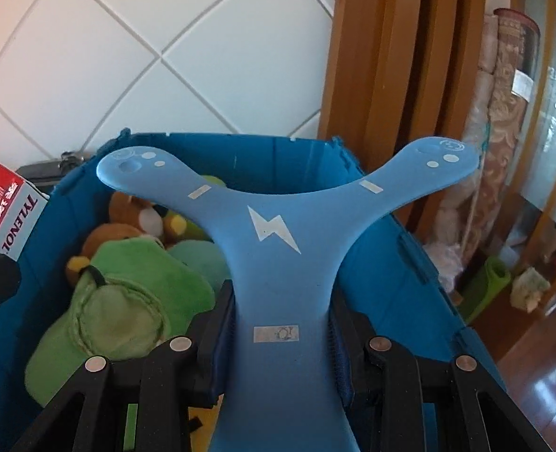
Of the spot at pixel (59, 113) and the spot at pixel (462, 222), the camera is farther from the spot at pixel (462, 222).
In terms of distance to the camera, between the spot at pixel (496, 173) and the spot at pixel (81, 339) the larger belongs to the spot at pixel (496, 173).
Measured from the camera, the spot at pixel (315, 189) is 54 cm away.
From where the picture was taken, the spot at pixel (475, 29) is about 57 cm away.
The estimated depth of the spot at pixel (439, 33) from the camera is 57 cm.
